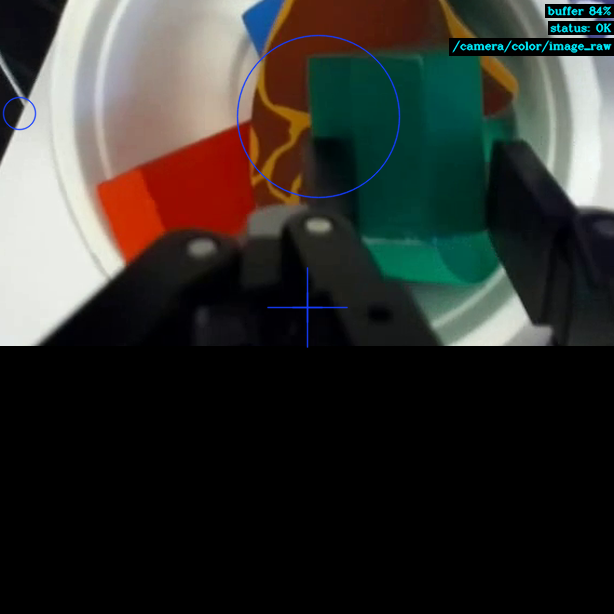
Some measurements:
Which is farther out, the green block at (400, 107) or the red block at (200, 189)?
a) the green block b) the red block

b) the red block

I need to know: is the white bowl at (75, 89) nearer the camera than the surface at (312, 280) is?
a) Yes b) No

b) No

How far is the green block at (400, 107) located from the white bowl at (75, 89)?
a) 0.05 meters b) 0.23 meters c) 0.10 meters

c) 0.10 meters

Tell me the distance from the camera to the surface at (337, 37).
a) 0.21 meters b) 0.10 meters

a) 0.21 meters

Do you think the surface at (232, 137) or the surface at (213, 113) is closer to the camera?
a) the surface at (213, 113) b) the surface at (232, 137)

b) the surface at (232, 137)

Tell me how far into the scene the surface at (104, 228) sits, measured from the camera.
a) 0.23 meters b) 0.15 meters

a) 0.23 meters

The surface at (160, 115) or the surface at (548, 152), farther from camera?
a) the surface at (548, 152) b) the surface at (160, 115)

b) the surface at (160, 115)

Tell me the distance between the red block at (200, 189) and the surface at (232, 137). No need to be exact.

0.02 meters

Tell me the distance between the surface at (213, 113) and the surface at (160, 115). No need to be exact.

0.02 meters

